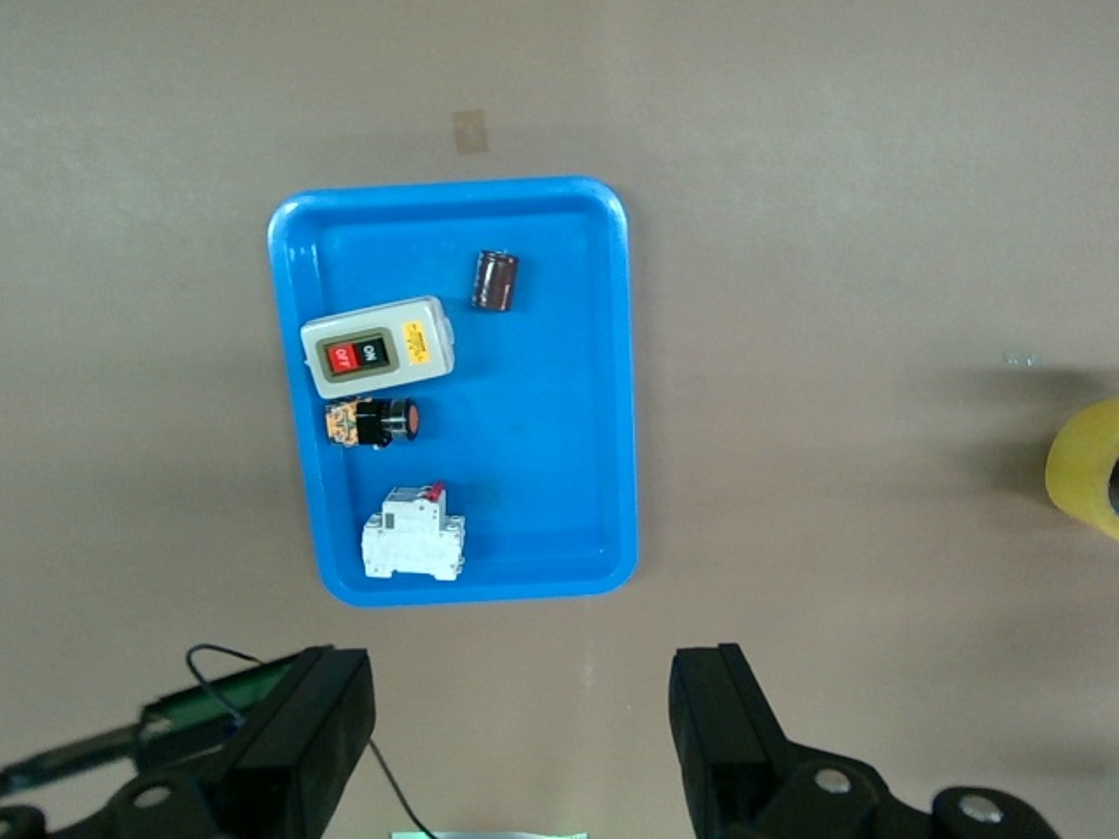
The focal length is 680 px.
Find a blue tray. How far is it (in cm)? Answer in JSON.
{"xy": [527, 432], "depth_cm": 56.1}
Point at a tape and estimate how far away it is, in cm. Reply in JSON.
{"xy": [1081, 472], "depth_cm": 54.2}
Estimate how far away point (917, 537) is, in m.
0.591
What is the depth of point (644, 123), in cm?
50.3
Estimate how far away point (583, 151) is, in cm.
50.7
